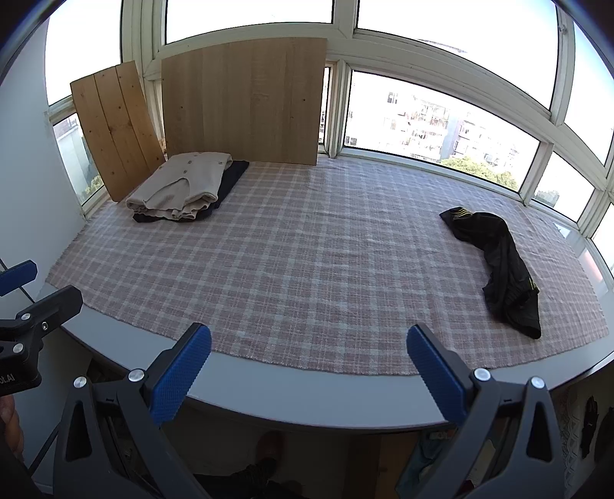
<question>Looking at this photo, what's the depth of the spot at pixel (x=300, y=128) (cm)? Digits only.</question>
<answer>62.2</answer>
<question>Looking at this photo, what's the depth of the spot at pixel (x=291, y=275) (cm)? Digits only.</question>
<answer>39.4</answer>
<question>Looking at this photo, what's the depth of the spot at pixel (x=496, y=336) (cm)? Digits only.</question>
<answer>31.1</answer>
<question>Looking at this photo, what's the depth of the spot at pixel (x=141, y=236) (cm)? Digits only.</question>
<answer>43.9</answer>
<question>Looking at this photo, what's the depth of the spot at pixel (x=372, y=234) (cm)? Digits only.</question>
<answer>47.8</answer>
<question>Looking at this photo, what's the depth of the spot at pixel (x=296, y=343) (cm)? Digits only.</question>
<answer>31.3</answer>
